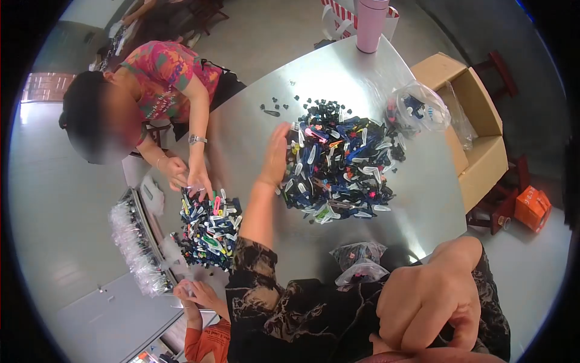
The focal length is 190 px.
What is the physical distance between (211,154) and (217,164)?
0.145 feet

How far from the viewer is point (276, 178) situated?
1.348 ft

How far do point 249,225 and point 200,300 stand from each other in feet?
1.535

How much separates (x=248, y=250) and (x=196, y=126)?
0.402m

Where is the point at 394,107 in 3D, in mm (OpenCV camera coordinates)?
(234, -179, 366)

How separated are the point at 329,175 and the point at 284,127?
6.23 inches

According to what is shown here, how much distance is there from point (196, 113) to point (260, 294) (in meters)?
0.529

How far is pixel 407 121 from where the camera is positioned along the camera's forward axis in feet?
1.021

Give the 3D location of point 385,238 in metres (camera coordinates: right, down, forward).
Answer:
(0.325, 0.194, 0.588)

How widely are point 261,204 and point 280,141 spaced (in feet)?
0.475

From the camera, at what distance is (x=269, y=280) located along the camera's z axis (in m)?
0.341

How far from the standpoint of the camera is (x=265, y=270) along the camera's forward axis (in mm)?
368

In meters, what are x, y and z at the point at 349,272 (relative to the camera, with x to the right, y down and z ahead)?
(0.119, 0.193, 0.359)

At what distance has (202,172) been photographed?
0.493 m

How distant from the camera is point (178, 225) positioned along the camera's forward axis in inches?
26.80

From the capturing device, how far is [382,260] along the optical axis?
0.562 m

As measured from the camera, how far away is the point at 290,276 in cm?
56.7

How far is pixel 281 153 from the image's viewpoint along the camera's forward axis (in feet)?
1.321
